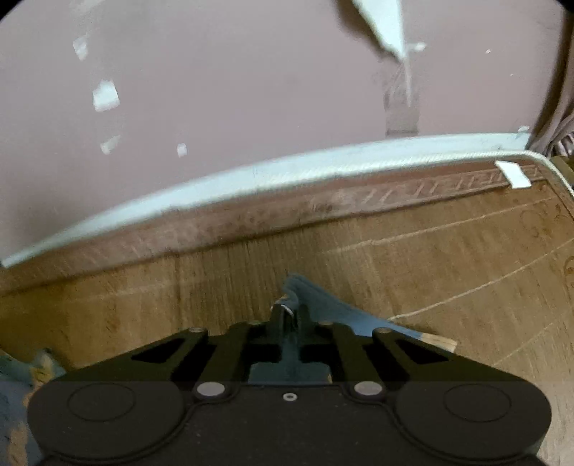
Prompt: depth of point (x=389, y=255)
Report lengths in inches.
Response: Somewhere near 7.6 inches.

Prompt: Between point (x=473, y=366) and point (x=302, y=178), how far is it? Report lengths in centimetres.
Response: ~21.2 centimetres

